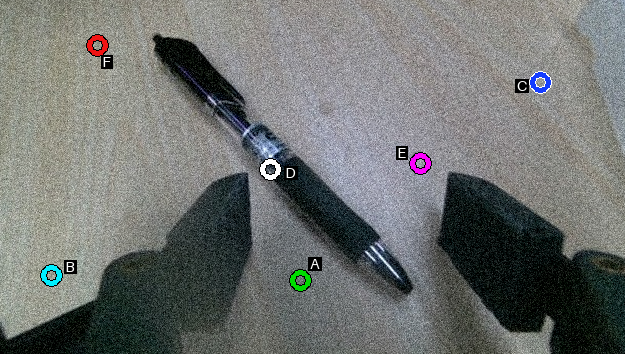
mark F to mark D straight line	11.8 centimeters
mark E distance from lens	11.9 centimeters
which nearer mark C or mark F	Mark C
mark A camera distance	10.2 centimeters
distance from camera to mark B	10.8 centimeters
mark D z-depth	11.3 centimeters
